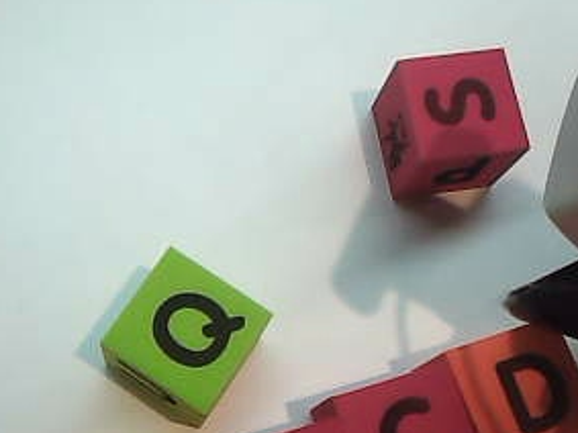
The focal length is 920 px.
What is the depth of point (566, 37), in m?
0.484
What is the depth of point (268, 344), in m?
0.422
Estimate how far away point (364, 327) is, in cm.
42.8
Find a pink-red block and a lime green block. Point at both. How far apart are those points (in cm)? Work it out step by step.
Pink-red block: at (448, 125), depth: about 40.8 cm
Lime green block: at (184, 333), depth: about 37.1 cm
Offset across the image: about 14.4 cm
Depth offset = 40.8 - 37.1 = 3.7 cm
Total distance = sqrt(offset across the image^2 + depth offset^2) = sqrt(14.4^2 + 3.7^2) = 14.9 cm
